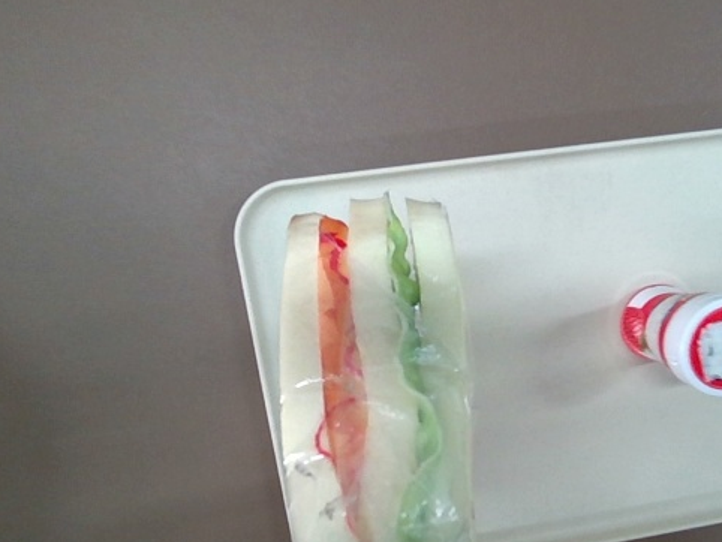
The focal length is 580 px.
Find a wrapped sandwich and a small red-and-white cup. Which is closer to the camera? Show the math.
Wrapped sandwich: pixel (379, 430), depth ~ 12.4 cm
Small red-and-white cup: pixel (698, 339), depth ~ 30.0 cm
Compare the depths: 12.4 < 30.0
Closer to the camera: wrapped sandwich
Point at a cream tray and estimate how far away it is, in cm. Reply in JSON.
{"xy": [577, 219], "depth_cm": 36.3}
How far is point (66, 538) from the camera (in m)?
0.366
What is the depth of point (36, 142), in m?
0.325
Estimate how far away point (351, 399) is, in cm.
12.8
